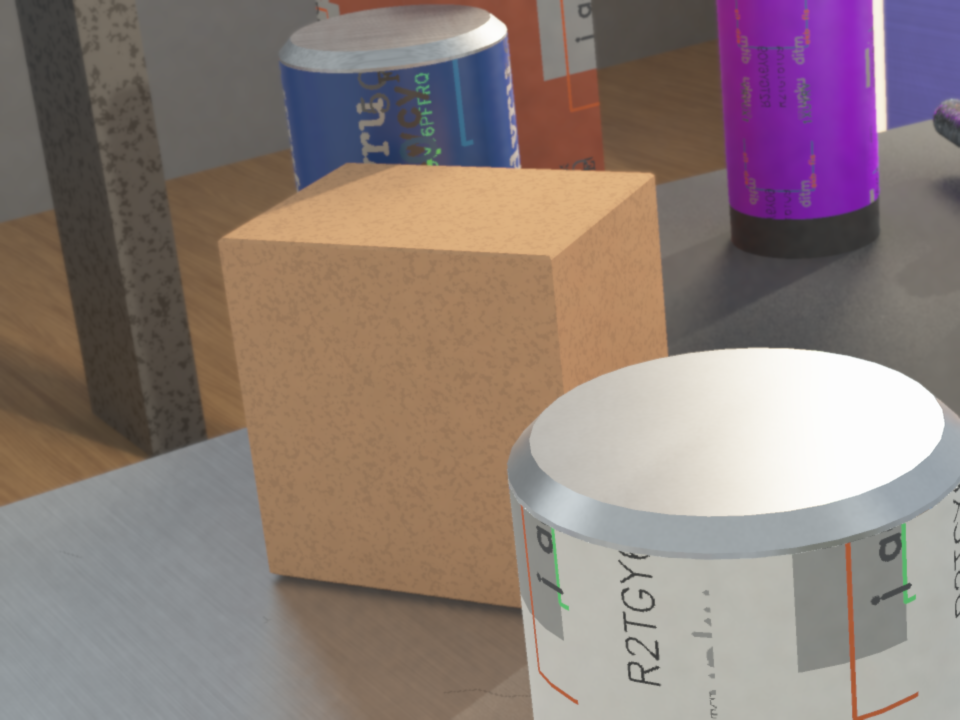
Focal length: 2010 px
Question: Depth check: which is nearer the camera, the box near (427, 356) or the point at (596, 0)?
Answer: the box near (427, 356)

Question: Between the point at (669, 550) and the point at (865, 195), what's closest to the camera?
Answer: the point at (669, 550)

Question: How much further away from here is the point at (233, 411) than the point at (355, 223)? Use inches.
Answer: 94.7 in

Question: Between the point at (669, 550) and the box near (427, 356), what's the distance? Use inches.
Answer: 7.8 in

Question: the depth at the point at (152, 639)? Use inches.
Answer: 20.0 in

